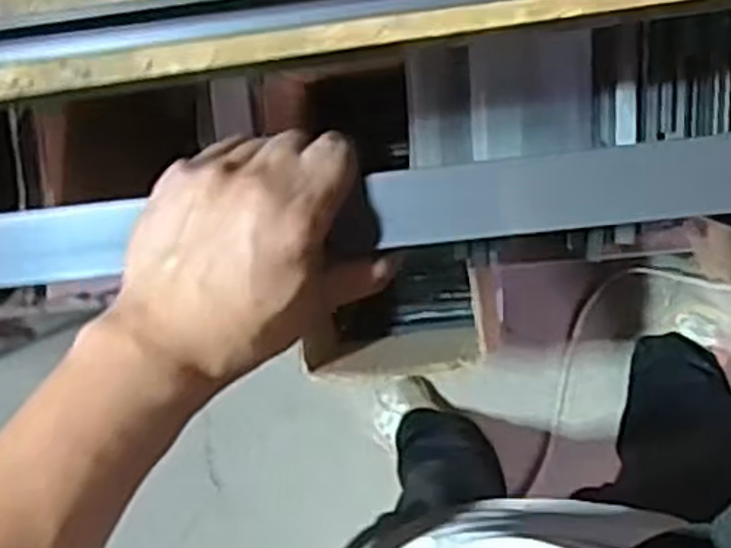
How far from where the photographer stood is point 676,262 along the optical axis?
127.5cm

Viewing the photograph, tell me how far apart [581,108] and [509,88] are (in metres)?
0.07

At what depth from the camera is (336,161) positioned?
42.1cm

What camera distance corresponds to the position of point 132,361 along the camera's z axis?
0.39m

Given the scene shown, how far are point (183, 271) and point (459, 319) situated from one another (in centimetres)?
76.3

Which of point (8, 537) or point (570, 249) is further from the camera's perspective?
point (570, 249)

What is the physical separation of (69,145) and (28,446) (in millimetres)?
688

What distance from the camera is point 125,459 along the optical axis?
1.264 feet

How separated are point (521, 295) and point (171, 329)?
99.8cm

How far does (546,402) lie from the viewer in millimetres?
1370

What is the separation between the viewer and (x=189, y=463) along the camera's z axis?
4.955 feet

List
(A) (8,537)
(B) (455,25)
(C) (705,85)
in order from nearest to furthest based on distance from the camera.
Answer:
(A) (8,537)
(B) (455,25)
(C) (705,85)

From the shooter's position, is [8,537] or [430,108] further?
[430,108]

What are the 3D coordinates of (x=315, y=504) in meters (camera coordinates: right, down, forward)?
(-0.079, 0.376, 1.538)

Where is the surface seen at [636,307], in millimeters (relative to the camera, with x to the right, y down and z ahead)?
(400, 48, 1323)

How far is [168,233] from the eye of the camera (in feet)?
1.37

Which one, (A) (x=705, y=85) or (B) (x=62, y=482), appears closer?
(B) (x=62, y=482)

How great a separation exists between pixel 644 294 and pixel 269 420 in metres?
0.61

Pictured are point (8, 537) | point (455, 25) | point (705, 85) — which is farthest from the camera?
point (705, 85)

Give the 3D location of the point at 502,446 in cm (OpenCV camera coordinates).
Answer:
(21.0, 25.9, 139.2)

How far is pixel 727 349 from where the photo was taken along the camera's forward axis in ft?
4.11

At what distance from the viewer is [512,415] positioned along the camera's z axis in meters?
1.38

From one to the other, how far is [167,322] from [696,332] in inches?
39.51
